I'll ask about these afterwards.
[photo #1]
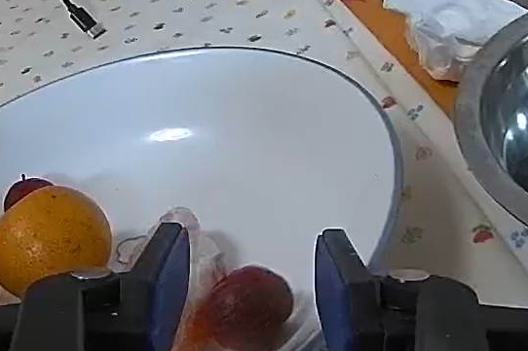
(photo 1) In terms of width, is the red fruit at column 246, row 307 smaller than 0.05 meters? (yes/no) yes
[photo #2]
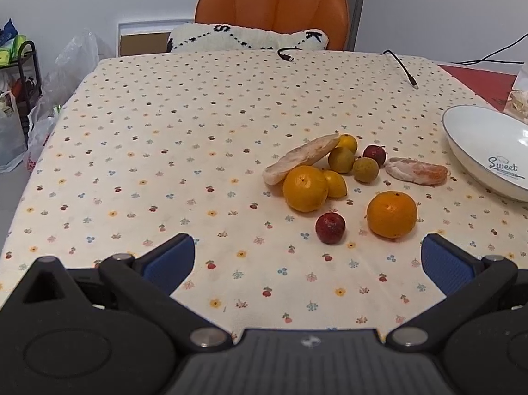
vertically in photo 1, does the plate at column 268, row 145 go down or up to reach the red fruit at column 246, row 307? down
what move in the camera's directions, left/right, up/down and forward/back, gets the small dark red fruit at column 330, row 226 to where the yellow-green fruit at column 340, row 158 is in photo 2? 0.014 meters right, 0.053 meters up, 0.076 meters forward
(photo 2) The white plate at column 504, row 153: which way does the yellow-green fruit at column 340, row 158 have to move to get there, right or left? right
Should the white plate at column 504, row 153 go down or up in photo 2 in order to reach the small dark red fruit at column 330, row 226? down
